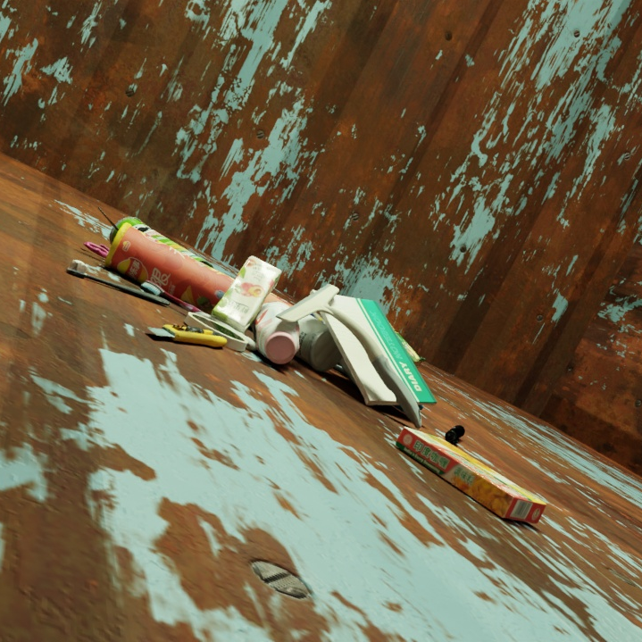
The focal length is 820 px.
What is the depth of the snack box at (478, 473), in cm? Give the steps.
Opposite edges: (399, 433), (540, 518)
True size across the line of sight ≈ 18.0 cm
Size in pixels = √((540 - 399)² + (518 - 433)²) = 165 px
Distance from the camera = focal length × true size / size in pixels = 820 × 18.0 / 165 = 89.5 cm
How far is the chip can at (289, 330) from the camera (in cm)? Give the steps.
Opposite edges: (256, 346), (336, 346)
True size across the line of sight ≈ 12.8 cm
Size in pixels = 336 - 256 = 80 px
Distance from the camera = focal length × true size / size in pixels = 820 × 12.8 / 80 = 131.2 cm
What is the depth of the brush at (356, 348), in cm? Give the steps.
Opposite edges: (293, 305), (436, 402)
True size across the line of sight ≈ 28.0 cm
Size in pixels = √((436 - 293)² + (402 - 305)²) = 173 px
Distance from the camera = focal length × true size / size in pixels = 820 × 28.0 / 173 = 132.7 cm
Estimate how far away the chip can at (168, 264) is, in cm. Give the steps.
Opposite edges: (110, 236), (219, 301)
True size across the line of sight ≈ 18.6 cm
Size in pixels = √((219 - 110)² + (301 - 236)²) = 127 px
Distance from the camera = focal length × true size / size in pixels = 820 × 18.6 / 127 = 120.1 cm
